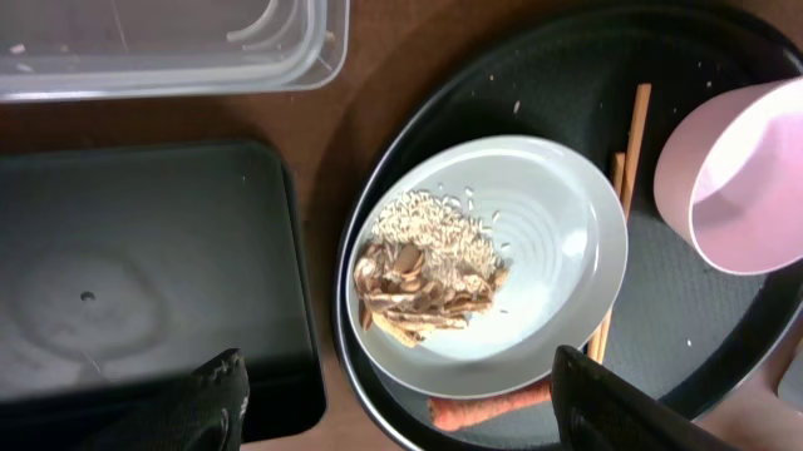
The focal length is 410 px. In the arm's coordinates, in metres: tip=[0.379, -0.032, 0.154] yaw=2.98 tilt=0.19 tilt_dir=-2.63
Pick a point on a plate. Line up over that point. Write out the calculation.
Plate: at (551, 238)
Spot straight below the gripper: (364, 204)
Error right in the picture ~ 0.125 m
Error up in the picture ~ -0.033 m
Picture right, in the arm's axes = (cos(yaw), sin(yaw)) = (cos(2.98), sin(2.98)) = (-0.987, 0.161)
Picture up, in the arm's axes = (-sin(yaw), cos(yaw)) = (-0.161, -0.987)
Move = error right * picture right + error up * picture up = 0.125 * (-0.987, 0.161) + (-0.033) * (-0.161, -0.987) = (-0.118, 0.053) m
Target = tip + move = (0.379, -0.032) + (-0.118, 0.053) = (0.261, 0.021) m
Distance to move = sqrt((-0.118)**2 + 0.053**2) = 0.129 m
Lined up before the move (within 0.02 m)? 0.129 >= 0.02, so no
